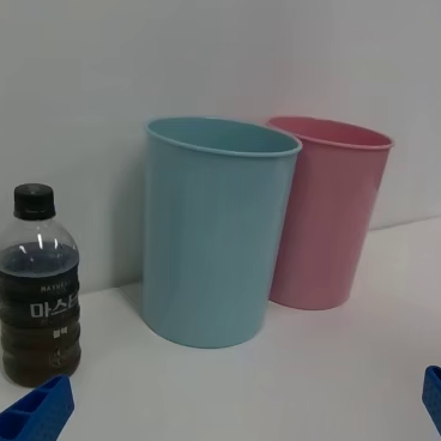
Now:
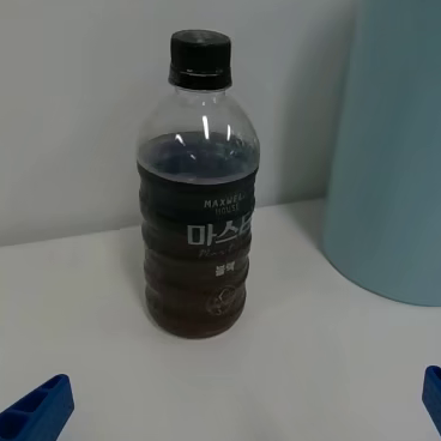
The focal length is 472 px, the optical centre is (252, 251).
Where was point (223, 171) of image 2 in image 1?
[53, 268]
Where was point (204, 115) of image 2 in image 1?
[38, 233]
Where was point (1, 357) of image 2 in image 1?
out of view
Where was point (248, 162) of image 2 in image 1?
[70, 260]
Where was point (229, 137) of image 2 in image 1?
[56, 246]
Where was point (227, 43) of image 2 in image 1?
[50, 192]
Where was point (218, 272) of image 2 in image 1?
[55, 335]
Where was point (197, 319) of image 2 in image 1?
[42, 371]
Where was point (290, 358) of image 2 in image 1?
[113, 391]
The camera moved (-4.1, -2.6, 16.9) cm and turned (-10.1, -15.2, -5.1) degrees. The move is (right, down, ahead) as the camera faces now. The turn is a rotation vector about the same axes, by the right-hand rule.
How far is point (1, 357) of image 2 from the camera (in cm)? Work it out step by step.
Match in image 1: out of view, so can't triangulate
Estimated depth ≈ 29.0 cm
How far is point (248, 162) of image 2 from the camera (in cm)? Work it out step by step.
Match in image 1: (70, 260)
Lens distortion: small
With the camera's turn undone = (70, 260) rotated by (10.1, 15.2, 5.1) degrees = (205, 168)
Disparity in x = 205 − 248 = -43 px
Pixels from centre = 205 − 252 = -47 px
Depth = (focal length × move right − pixels from centre × move ahead) ÷ disparity = (472 × (-4.1) − (-47) × 16.9) ÷ (-43) = (-1935.2 − (-794.3)) ÷ (-43) = -1140.9 ÷ (-43) = 26.5 cm
